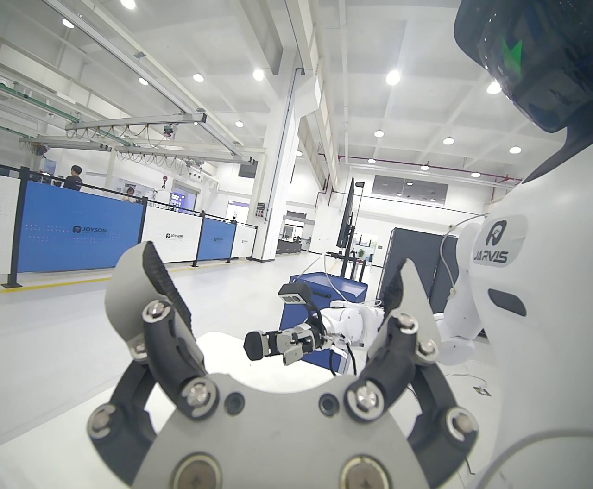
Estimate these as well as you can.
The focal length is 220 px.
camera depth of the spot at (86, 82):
4.781 meters
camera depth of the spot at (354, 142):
6.990 meters
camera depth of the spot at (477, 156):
5.818 meters
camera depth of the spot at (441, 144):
5.927 meters
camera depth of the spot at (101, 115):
5.305 meters
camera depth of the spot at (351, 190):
2.476 meters
